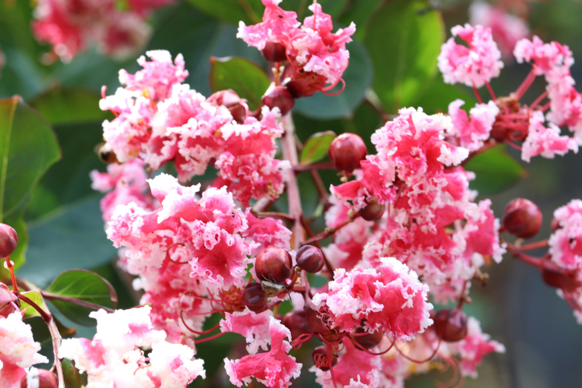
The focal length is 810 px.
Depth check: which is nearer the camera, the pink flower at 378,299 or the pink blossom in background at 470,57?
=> The pink flower
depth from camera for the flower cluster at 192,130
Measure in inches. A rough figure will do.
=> 8in
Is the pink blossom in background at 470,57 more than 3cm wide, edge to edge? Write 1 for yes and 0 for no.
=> 0
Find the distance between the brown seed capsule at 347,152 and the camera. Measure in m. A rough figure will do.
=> 0.20m
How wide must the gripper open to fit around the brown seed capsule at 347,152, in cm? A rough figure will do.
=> 1cm
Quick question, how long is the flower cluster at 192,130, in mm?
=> 48mm
